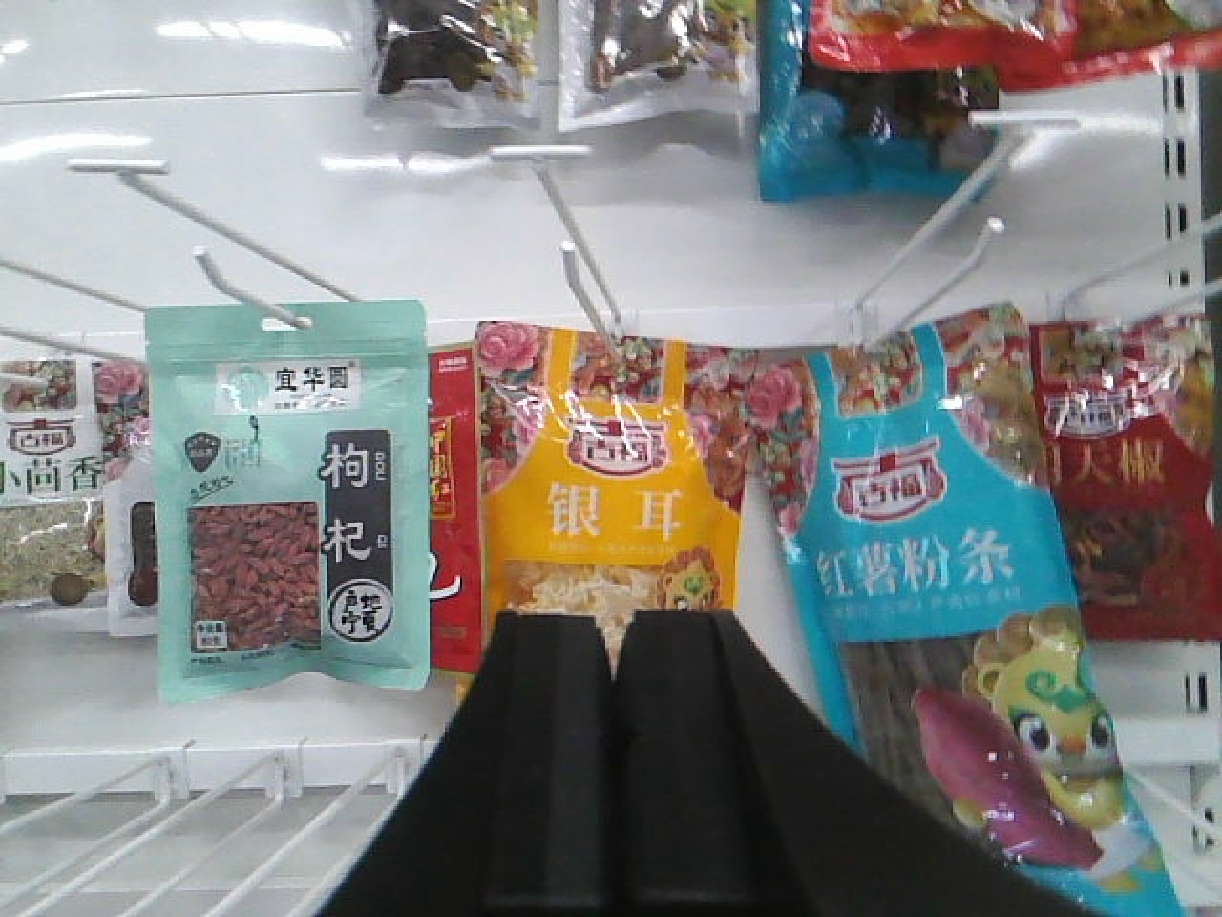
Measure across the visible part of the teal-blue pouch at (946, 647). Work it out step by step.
Actual size ≈ 17.0 cm
Edges: (820, 681), (1075, 613)
Apparent size = √((1075 − 820)² + (681 − 613)²) = 264 px
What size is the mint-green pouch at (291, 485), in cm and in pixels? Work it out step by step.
Actual size ≈ 17.2 cm
Edges: (285, 326), (299, 671)
Apparent size = √((299 − 285)² + (671 − 326)²) = 345 px
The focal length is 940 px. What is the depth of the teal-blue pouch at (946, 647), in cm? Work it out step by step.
Distance = focal length × actual size ÷ apparent size = 940 × 17.0 ÷ 264 = 60.5 cm
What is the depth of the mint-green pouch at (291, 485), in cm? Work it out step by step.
Distance = focal length × actual size ÷ apparent size = 940 × 17.2 ÷ 345 = 46.9 cm
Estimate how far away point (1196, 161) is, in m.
0.668
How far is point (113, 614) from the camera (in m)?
0.651
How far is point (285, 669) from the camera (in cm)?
47.2
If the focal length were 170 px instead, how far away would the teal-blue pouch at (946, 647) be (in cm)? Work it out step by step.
Distance = focal length × actual size ÷ apparent size = 170 × 17.0 ÷ 264 = 10.9 cm
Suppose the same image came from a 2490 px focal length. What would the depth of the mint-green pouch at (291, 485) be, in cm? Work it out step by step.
Distance = focal length × actual size ÷ apparent size = 2490 × 17.2 ÷ 345 = 124.1 cm
